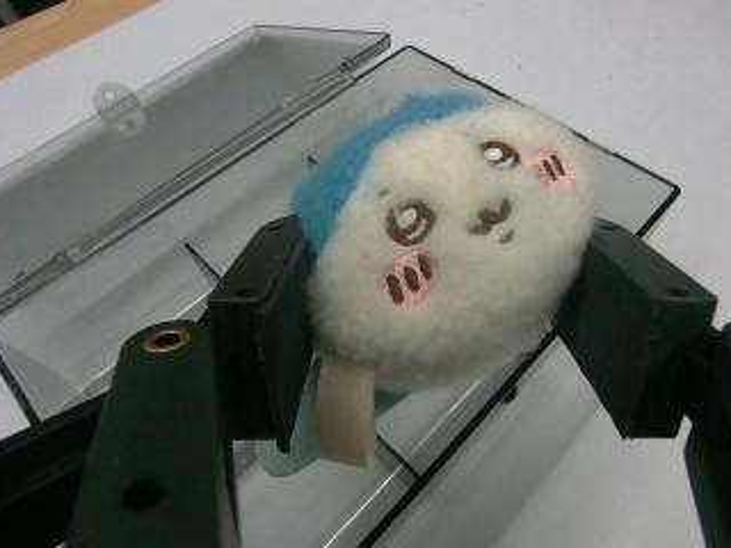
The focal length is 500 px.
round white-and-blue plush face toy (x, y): (x=448, y=234)
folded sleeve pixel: No folded sleeve visible.
